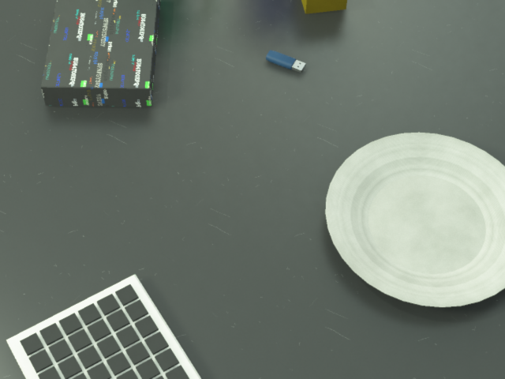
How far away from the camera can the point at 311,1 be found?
1.08 m

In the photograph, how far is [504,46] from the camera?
3.510 ft

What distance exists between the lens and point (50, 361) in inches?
32.19

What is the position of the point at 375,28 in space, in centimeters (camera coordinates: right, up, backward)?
(14.4, 18.8, -108.3)

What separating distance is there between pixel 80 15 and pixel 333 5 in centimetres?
29.2

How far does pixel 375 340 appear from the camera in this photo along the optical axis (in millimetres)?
853

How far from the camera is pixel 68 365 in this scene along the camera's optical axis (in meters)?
0.82

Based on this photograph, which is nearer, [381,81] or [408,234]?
[408,234]

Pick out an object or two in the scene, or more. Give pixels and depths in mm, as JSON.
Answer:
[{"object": "plate", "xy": [421, 219], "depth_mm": 926}, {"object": "plug", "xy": [285, 61], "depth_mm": 1038}]

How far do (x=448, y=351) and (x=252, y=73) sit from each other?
38.0 centimetres

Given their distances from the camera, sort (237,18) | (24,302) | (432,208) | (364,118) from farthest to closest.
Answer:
(237,18)
(364,118)
(432,208)
(24,302)

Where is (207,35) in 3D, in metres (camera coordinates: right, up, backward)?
(-0.052, 0.177, -1.071)

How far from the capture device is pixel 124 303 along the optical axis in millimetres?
852

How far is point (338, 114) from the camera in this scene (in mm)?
1007

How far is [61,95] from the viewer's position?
0.99 metres

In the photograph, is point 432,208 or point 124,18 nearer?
point 432,208

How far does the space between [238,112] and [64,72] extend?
0.19 meters

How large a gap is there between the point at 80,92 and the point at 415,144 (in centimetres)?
35.6
